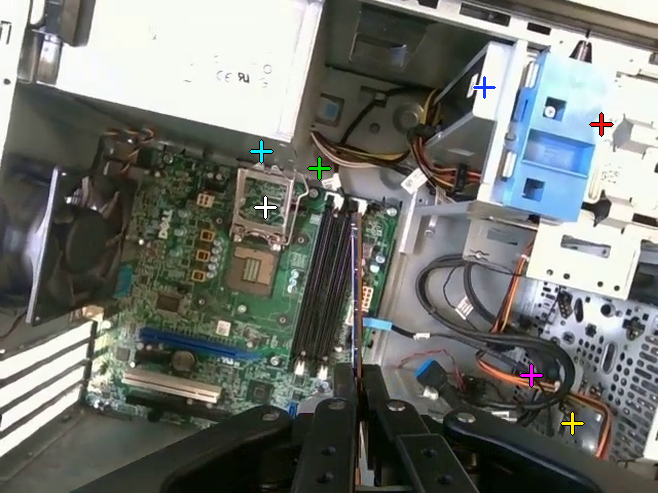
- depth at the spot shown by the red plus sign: 21.0 cm
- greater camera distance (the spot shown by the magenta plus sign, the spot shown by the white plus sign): the spot shown by the white plus sign
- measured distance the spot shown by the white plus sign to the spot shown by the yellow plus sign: 29.7 cm
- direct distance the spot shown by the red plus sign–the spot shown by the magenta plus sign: 18.3 cm
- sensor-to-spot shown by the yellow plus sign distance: 30.0 cm
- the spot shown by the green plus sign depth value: 36.9 cm
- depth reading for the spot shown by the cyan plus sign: 27.6 cm
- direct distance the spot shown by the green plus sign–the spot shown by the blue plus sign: 17.9 cm
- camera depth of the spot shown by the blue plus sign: 21.7 cm
